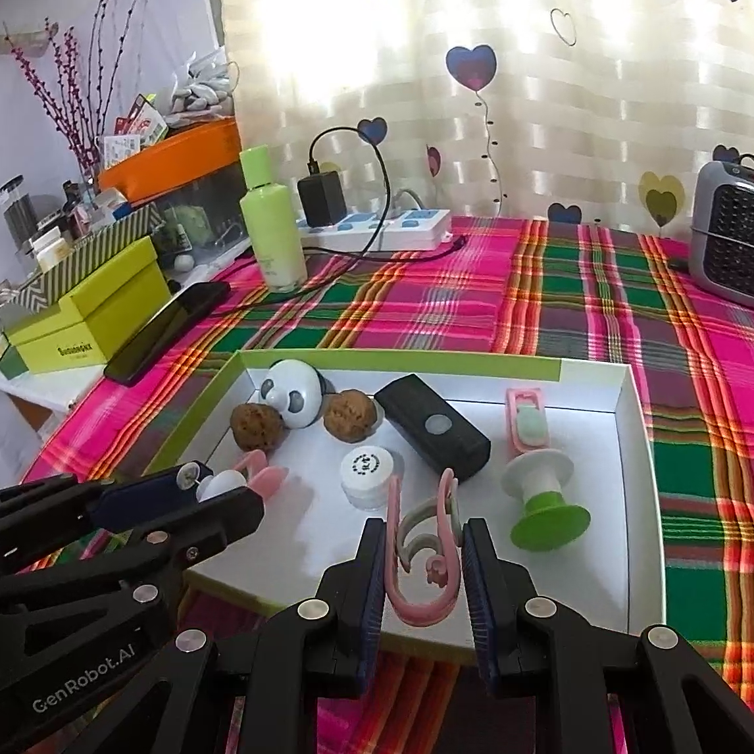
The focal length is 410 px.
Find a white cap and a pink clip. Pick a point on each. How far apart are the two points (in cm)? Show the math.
White cap: pixel (368, 472), depth ≈ 18.3 cm
Pink clip: pixel (417, 613), depth ≈ 10.1 cm
Offset in the image plane ≈ 3.7 cm
Depth offset = 18.3 − 10.1 = 8.2 cm
Total distance = √(offset in the image plane² + depth offset²) = √(3.7² + 8.2²) = 9.0 cm
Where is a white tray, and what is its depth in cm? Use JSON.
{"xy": [641, 449], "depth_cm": 15.9}
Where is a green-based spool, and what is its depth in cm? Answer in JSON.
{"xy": [543, 502], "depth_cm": 15.0}
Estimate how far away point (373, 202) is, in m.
0.547
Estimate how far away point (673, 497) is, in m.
0.172
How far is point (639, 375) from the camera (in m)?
0.234
